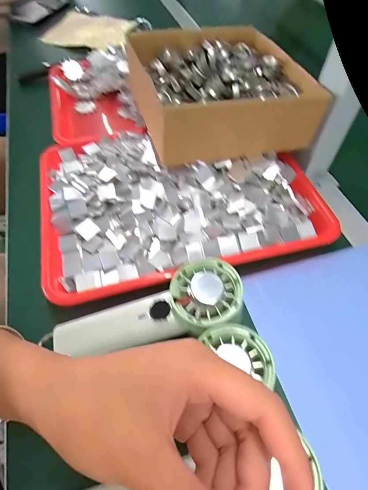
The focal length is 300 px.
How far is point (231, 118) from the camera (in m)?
0.36
